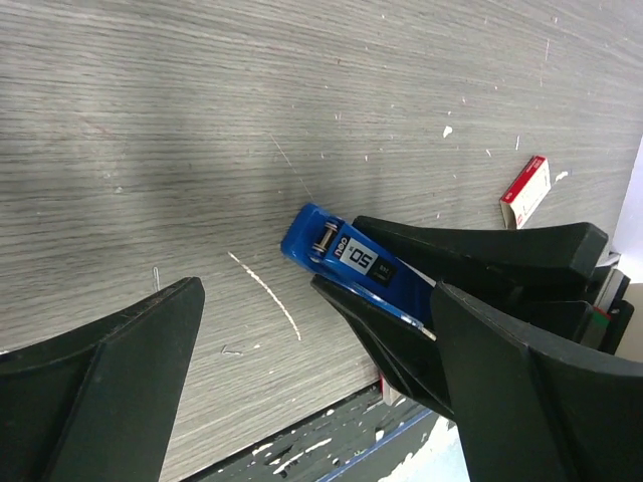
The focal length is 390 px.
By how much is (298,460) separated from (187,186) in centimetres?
20.6

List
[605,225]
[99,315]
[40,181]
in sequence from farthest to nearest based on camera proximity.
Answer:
[605,225]
[99,315]
[40,181]

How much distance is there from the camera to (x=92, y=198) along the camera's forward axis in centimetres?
15.2

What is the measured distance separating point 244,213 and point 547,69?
32.2 cm

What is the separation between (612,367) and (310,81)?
0.581 ft

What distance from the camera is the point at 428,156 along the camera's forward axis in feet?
0.91

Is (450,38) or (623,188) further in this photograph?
(623,188)

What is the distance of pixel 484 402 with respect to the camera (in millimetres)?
101

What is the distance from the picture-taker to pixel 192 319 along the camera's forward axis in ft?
0.45

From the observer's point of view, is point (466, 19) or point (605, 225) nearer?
point (466, 19)

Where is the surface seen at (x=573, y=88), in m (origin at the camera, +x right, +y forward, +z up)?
(0.257, 0.398, 0.157)

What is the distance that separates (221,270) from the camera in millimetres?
196

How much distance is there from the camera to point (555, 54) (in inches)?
13.98

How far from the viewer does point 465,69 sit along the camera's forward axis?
10.95 inches

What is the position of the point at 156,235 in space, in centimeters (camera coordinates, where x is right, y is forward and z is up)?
(-7.2, 17.1, 0.3)

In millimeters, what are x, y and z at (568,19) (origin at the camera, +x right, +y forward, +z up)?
(224, 355, 203)

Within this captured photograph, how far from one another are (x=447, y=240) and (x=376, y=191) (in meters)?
0.07

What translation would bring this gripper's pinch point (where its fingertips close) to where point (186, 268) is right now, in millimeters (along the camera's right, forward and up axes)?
(-61, 34, 5)

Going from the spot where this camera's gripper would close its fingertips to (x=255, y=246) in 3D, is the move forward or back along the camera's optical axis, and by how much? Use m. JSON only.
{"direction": "forward", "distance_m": 0.056}

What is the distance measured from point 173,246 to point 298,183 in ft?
0.24

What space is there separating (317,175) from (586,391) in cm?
17.3

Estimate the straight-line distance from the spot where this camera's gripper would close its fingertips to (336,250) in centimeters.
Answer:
5.0

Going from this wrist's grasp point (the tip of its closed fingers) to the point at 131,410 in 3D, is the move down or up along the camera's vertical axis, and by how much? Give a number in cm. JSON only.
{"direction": "down", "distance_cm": 2.3}

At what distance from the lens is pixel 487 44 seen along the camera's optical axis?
0.29 metres

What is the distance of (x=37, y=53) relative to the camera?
0.13m

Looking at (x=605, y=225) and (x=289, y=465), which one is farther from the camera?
(x=605, y=225)

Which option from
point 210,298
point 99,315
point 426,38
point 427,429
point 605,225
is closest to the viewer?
point 99,315
